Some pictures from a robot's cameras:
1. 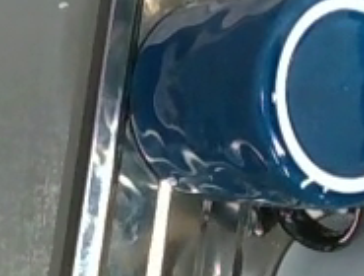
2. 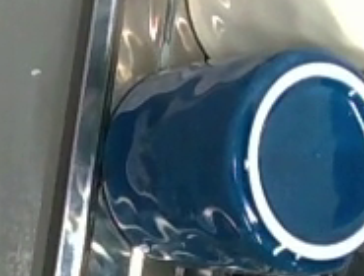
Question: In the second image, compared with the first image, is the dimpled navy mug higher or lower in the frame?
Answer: Lower

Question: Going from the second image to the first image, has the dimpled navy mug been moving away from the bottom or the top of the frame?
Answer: The bottom

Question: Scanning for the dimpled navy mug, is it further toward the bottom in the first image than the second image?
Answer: No

